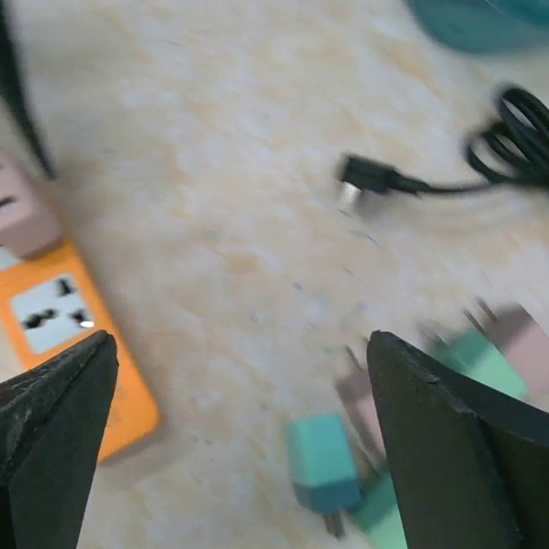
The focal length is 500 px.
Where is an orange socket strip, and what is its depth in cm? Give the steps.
Location: (10, 277)
Opposite edges: (10, 341), (99, 295)
Apparent size = √((99 - 10)² + (341 - 295)²) = 100 px
True size ≈ 4.8 cm
Depth = focal length · true size / apparent size = 500 · 4.8 / 100 = 24.0 cm
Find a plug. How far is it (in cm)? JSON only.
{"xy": [10, 208], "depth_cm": 21.8}
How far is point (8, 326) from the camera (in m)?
0.25
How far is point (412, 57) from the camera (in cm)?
37.5
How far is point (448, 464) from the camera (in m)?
0.09
